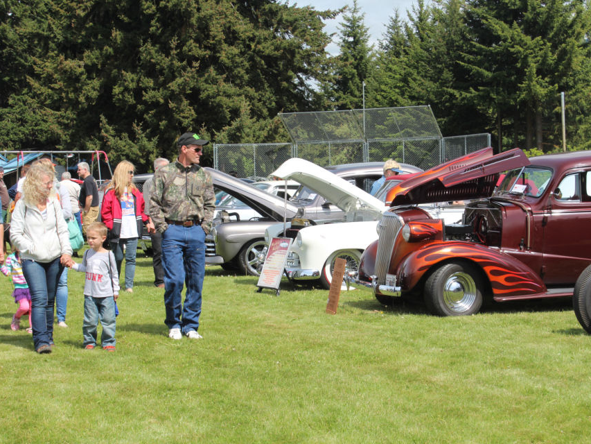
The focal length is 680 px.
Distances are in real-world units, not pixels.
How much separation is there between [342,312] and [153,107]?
98.7 ft

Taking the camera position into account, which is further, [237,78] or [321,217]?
[237,78]

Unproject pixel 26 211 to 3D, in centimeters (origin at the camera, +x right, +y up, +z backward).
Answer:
(-252, 9, -635)

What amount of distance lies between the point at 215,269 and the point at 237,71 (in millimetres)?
25805

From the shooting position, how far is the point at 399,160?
23144 mm

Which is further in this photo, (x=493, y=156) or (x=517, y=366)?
(x=493, y=156)

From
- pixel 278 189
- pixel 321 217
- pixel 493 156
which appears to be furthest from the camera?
pixel 278 189

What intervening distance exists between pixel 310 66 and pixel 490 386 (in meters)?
37.7

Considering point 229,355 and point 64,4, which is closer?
point 229,355

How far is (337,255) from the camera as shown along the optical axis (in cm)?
997

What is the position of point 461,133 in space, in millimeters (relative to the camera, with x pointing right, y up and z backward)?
(9859, 5259, -40215)

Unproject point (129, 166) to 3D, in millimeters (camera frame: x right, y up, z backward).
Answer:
(-2450, 812, -9970)

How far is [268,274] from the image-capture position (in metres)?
9.99

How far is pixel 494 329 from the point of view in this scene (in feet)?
23.2

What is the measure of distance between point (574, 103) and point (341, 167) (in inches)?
1053

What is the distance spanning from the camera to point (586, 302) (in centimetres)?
654

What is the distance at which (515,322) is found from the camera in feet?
24.4

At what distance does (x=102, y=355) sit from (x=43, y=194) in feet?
5.24

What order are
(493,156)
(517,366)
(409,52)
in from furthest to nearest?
1. (409,52)
2. (493,156)
3. (517,366)

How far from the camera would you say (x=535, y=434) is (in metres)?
4.08

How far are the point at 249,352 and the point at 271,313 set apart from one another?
2118 millimetres

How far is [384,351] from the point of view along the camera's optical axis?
6.21 m

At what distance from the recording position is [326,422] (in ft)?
14.3
